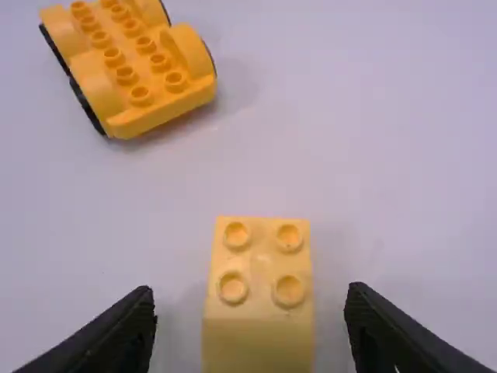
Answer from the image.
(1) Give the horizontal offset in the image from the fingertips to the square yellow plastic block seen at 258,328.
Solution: The side-to-side move that centers the gripper on the square yellow plastic block seen at 258,328 is 0.2 cm right.
